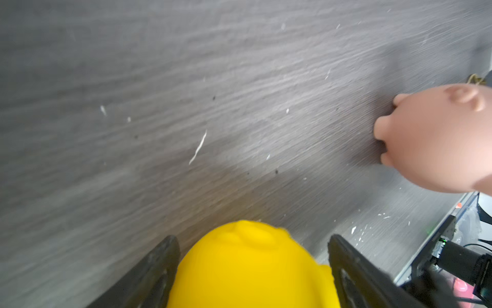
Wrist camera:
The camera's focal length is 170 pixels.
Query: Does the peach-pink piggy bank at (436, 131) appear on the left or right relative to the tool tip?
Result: Right.
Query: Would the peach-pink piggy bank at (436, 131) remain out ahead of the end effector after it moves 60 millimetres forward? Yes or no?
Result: Yes.
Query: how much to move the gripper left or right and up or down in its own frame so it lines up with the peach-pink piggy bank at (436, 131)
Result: 178 millimetres right, 27 millimetres up.
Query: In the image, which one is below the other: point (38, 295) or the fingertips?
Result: Point (38, 295).
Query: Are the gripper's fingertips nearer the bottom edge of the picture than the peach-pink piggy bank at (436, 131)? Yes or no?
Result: Yes.
